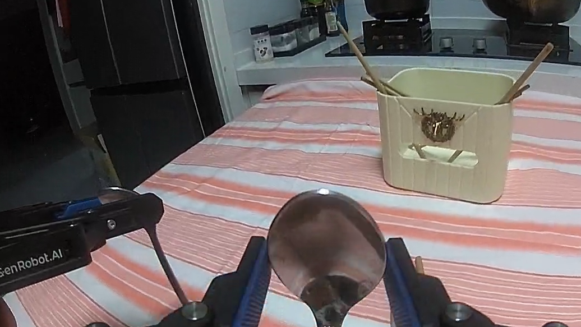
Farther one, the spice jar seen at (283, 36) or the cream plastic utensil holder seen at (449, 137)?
The spice jar.

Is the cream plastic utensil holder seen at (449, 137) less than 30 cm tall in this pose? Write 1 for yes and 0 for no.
1

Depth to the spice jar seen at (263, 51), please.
97.9 cm.

